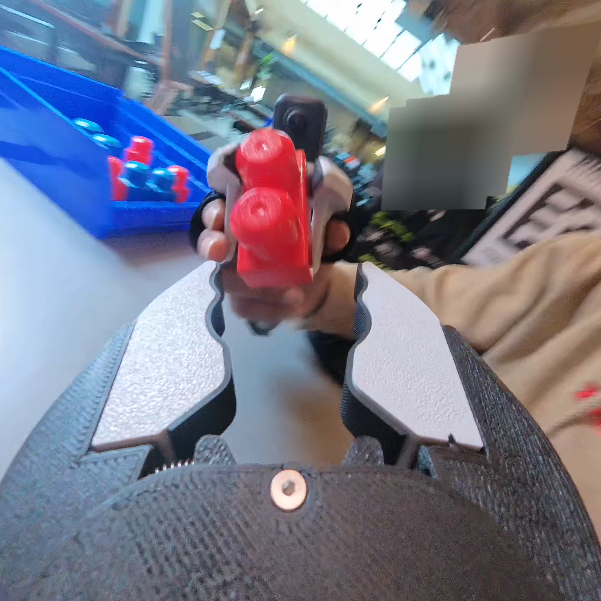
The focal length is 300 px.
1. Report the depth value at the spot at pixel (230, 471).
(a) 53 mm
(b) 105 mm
(a) 53 mm
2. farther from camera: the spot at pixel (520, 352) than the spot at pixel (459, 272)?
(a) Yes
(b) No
(b) No
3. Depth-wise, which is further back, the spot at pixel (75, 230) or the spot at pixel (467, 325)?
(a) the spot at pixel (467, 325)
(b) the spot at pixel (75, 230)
(a) the spot at pixel (467, 325)
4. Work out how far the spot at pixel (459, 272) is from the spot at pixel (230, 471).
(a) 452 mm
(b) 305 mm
(a) 452 mm
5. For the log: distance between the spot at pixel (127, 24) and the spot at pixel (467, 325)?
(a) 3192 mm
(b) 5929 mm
(b) 5929 mm
